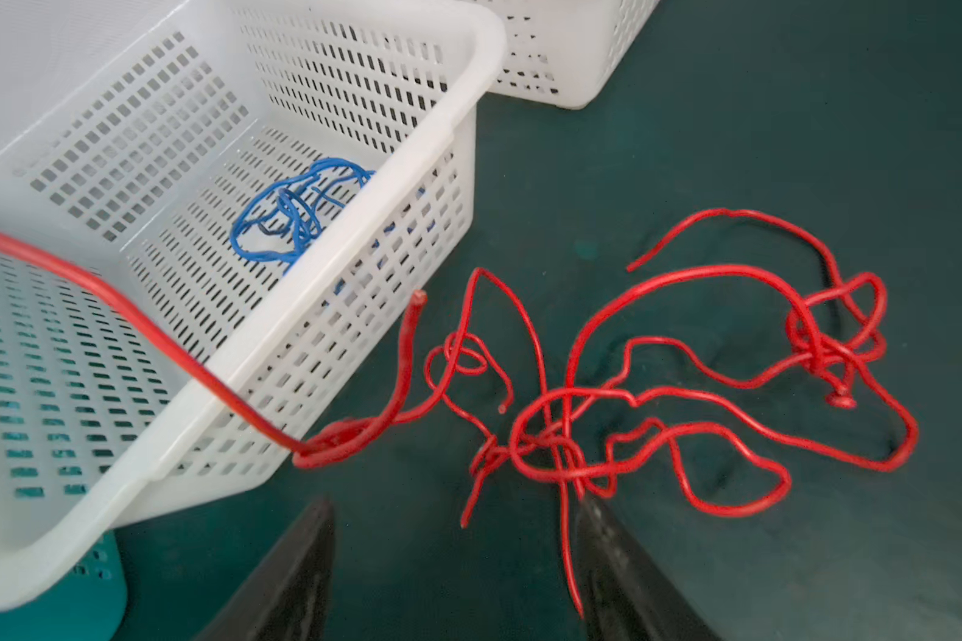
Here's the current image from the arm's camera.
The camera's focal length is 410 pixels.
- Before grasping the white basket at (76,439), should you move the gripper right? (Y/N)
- N
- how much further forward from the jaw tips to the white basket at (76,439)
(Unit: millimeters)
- 72 millimeters
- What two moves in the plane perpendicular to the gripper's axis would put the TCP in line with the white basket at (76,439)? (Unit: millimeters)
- left 163 millimeters, down 49 millimeters
